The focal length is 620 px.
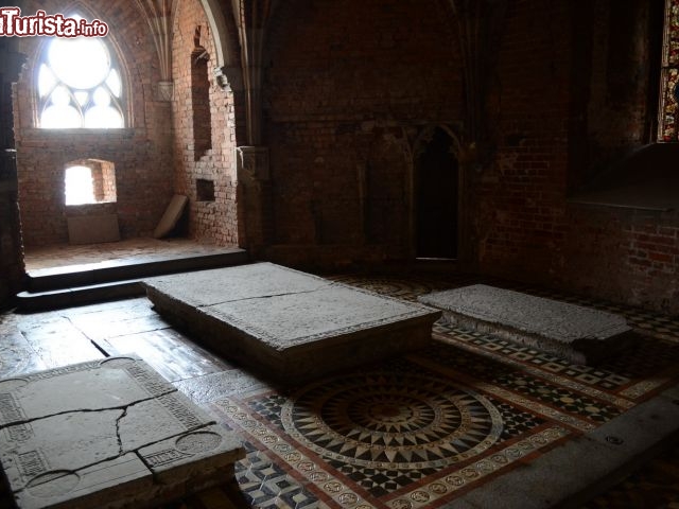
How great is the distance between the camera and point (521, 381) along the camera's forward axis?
5.33 m

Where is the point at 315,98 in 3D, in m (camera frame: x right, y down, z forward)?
(-0.37, -2.44, 9.71)

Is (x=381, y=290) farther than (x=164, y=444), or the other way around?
(x=381, y=290)

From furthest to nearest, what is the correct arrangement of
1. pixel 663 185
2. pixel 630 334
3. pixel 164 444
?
pixel 663 185
pixel 630 334
pixel 164 444

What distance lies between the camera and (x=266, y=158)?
9.78 metres

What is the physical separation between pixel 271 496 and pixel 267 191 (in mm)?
6789

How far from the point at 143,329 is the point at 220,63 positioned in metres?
4.64

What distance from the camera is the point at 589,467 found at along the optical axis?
12.7 ft

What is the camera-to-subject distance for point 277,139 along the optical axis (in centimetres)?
988

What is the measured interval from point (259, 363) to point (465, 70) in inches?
225

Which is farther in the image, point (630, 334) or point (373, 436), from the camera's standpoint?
point (630, 334)

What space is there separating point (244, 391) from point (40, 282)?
4.41m

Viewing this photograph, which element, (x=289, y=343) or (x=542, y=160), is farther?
(x=542, y=160)

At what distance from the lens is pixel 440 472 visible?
3.87 metres

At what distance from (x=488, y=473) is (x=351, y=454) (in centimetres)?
87

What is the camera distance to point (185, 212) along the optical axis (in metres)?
11.6

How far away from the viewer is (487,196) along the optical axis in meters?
9.33

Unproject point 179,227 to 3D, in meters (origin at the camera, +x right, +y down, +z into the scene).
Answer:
(-2.99, -0.51, 11.66)

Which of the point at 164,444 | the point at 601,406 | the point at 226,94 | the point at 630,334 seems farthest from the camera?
the point at 226,94

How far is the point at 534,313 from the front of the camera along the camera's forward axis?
648cm

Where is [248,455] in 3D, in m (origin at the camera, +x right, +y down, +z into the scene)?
(-0.60, 1.33, 4.12)

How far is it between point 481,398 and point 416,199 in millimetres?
5184

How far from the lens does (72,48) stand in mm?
10983
